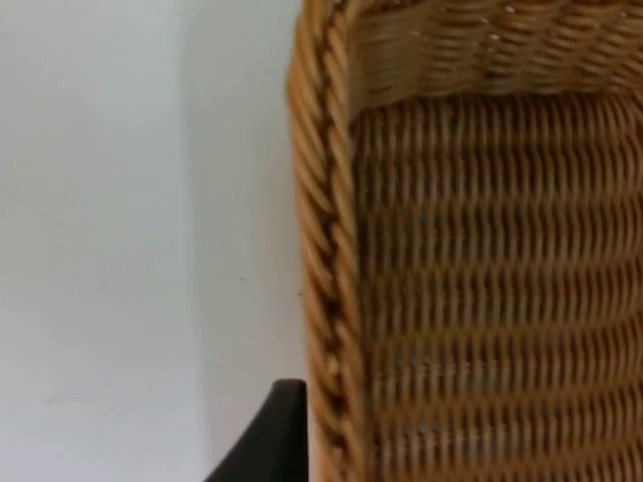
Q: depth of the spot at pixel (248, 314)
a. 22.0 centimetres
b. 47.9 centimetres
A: a.
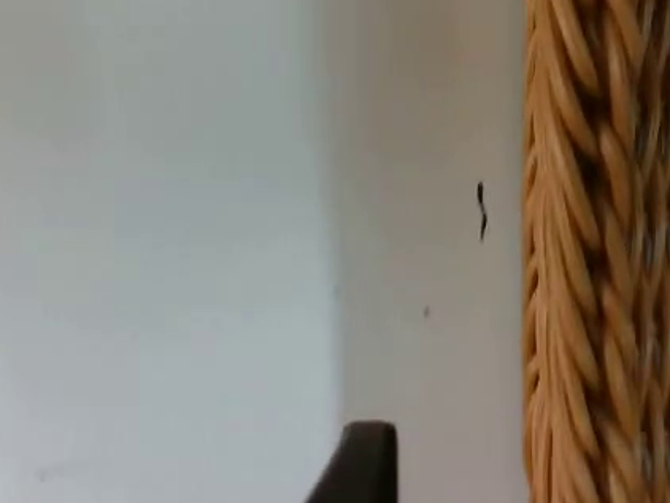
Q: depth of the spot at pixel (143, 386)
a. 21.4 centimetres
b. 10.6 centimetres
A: a.
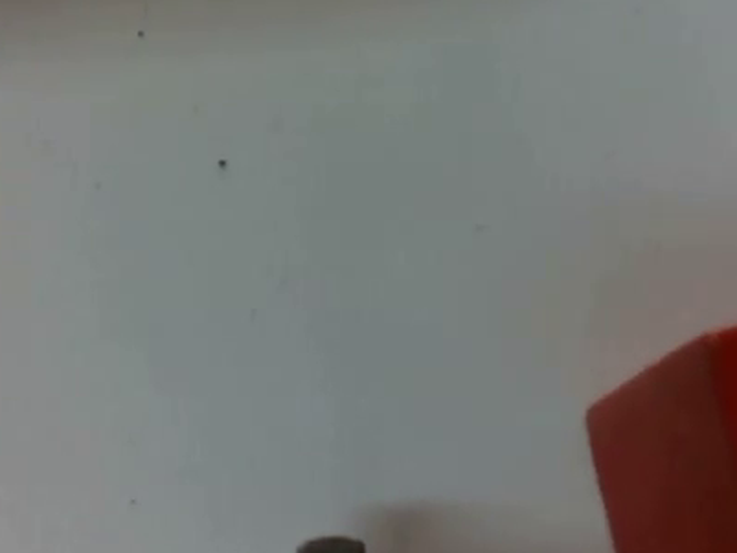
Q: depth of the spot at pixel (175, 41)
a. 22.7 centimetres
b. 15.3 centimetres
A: b.
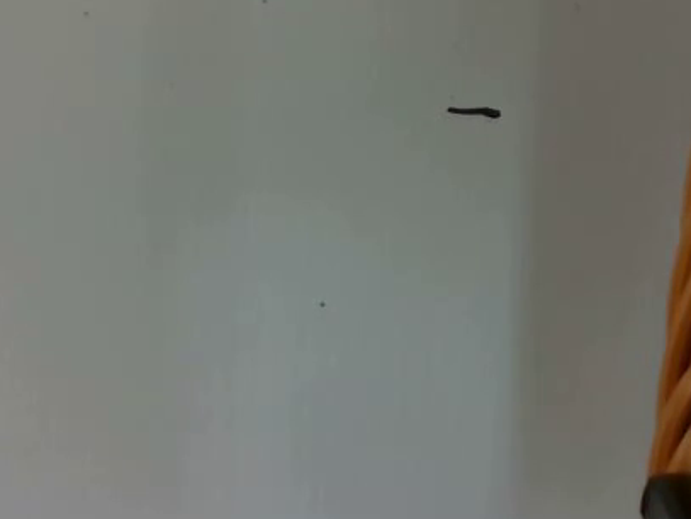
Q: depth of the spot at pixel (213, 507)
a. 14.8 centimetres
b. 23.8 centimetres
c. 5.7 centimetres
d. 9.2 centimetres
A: b.
